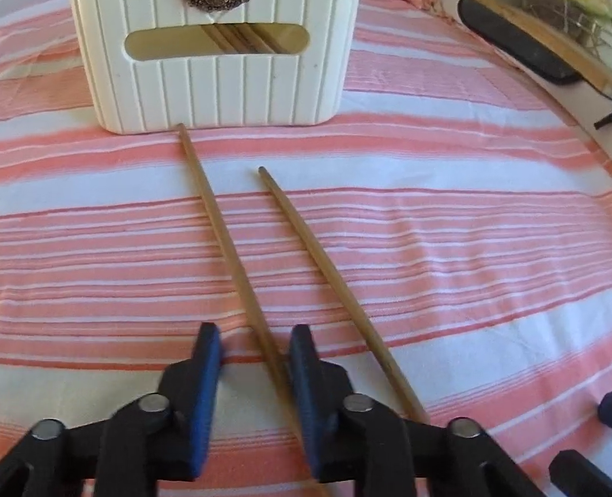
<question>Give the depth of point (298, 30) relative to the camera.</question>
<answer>The depth is 0.163m.</answer>
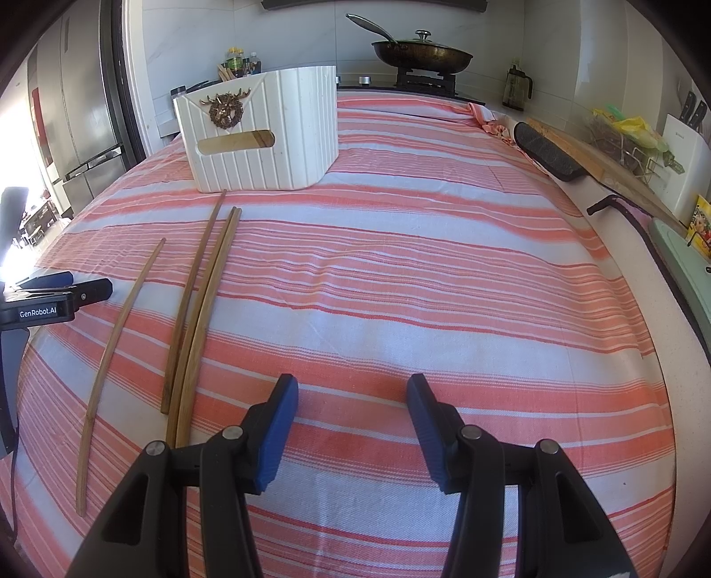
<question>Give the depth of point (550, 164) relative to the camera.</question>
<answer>The depth is 0.273m.</answer>
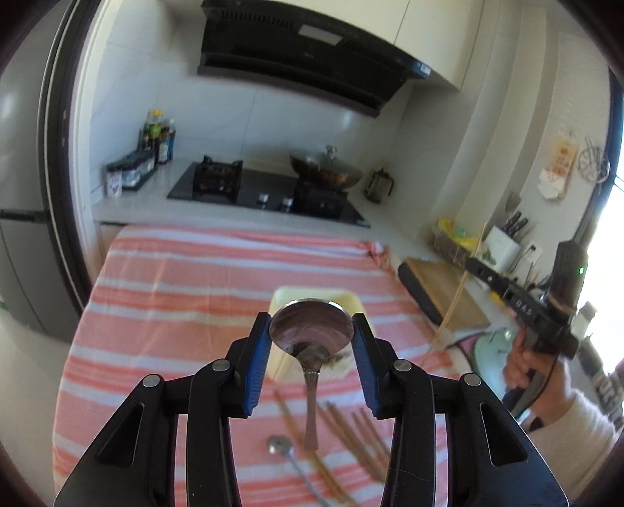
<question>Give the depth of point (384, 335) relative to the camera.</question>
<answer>The depth is 0.545m.</answer>
